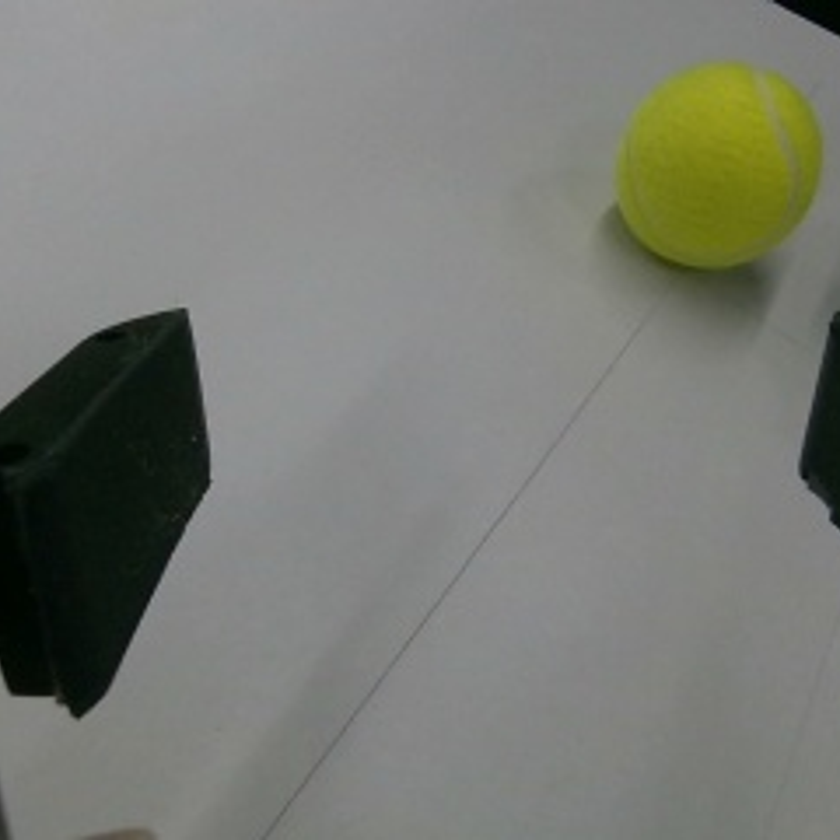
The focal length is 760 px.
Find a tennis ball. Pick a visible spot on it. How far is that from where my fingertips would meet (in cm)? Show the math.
Where the fingertips would meet: pixel (492, 387), depth ≈ 10.8 cm
Tennis ball: pixel (719, 152), depth ≈ 23.2 cm
Forward = object depth - fingertip depth = 23.2 - 10.8 = 12.4 cm
Right of the fingertips ≈ 7.5 cm
Down from the fingertips ≈ -7.7 cm
Straight-line distance = √(forward² + right² + down²) = √(12.4² + 7.5² + (-7.7)²) = 16.4 cm
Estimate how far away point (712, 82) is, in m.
0.236
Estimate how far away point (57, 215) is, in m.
0.228
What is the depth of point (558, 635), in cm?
19.0
